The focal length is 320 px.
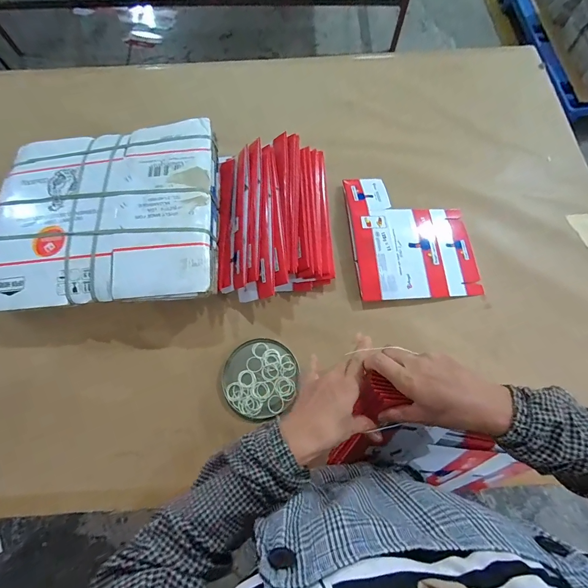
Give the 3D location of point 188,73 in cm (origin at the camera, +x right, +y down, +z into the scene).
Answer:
(-29.7, -62.2, 89.3)

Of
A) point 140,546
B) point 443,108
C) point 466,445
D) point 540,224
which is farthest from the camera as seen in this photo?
point 443,108

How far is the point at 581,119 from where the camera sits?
1940mm

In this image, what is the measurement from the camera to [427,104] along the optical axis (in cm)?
96.3

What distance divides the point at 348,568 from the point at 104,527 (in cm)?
154.9

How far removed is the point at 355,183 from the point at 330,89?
36.3cm

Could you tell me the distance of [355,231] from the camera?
0.798 m

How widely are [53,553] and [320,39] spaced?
3.196m

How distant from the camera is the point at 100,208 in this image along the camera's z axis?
72.5 centimetres

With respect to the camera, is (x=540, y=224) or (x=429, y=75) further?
(x=429, y=75)

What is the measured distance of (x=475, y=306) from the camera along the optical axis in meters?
0.757

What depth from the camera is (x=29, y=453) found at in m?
0.924

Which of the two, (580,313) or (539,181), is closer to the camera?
(580,313)

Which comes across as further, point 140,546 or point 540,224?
point 540,224

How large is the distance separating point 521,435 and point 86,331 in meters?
0.817

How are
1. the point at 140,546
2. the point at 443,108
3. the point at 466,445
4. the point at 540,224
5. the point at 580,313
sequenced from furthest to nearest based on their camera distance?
the point at 443,108
the point at 540,224
the point at 580,313
the point at 466,445
the point at 140,546

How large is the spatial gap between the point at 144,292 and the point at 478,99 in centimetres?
110.2

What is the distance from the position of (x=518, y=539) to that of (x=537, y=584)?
0.036 meters

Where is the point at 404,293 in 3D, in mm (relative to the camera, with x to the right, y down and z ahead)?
(259, -1, 746)

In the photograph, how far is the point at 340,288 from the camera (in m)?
0.781

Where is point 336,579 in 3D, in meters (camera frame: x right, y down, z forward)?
(0.028, 0.189, 0.210)

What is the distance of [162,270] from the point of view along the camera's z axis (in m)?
0.670

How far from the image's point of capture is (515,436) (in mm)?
301
